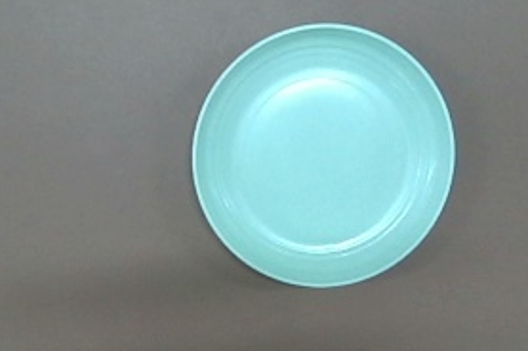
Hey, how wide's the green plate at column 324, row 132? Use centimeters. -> Roughly 19.7 centimeters.
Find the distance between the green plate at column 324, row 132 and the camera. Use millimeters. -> It's roughly 570 millimeters from the lens.
